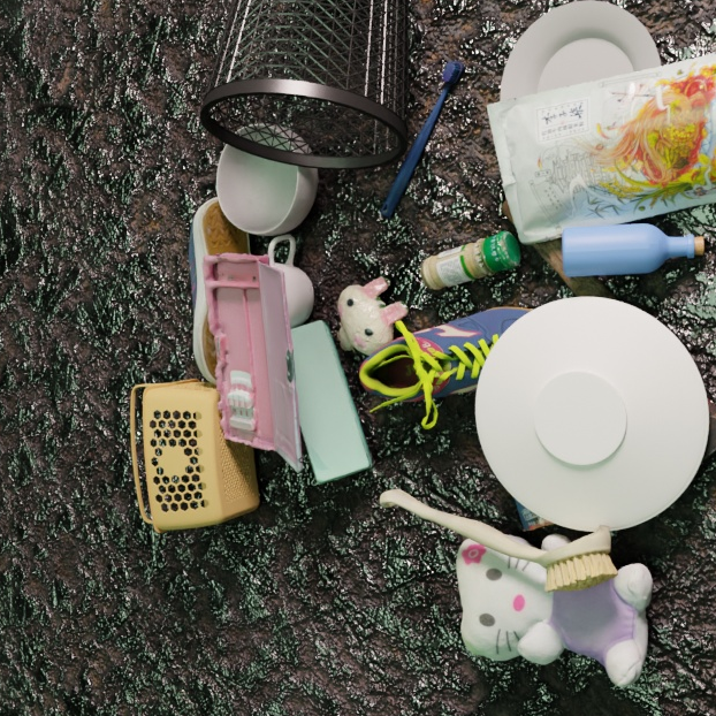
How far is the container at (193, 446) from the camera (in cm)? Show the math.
Edge pixels: (193, 379), (193, 528)
Real span ≈ 19.1 cm
Apparent span = 528 - 379 = 149 px
Focal length ≈ 1060 px
Depth = focal length × real span / apparent span = 1060 × 19.1 / 149 = 135.9 cm
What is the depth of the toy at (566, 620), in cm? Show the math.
Edge pixels: (460, 601), (647, 627)
Real span ≈ 19.2 cm
Apparent span = √((647 - 460)² + (627 - 601)²) = 189 px
Depth = focal length × real span / apparent span = 1060 × 19.2 / 189 = 107.7 cm
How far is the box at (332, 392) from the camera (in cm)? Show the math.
Edge pixels: (300, 325), (345, 476)
Real span ≈ 18.9 cm
Apparent span = √((345 - 300)² + (476 - 325)²) = 158 px
Depth = focal length × real span / apparent span = 1060 × 18.9 / 158 = 126.8 cm
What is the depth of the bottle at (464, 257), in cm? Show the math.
Edge pixels: (422, 278), (519, 245)
Real span ≈ 11.0 cm
Apparent span = √((519 - 422)² + (278 - 245)²) = 102 px
Depth = focal length × real span / apparent span = 1060 × 11.0 / 102 = 114.3 cm
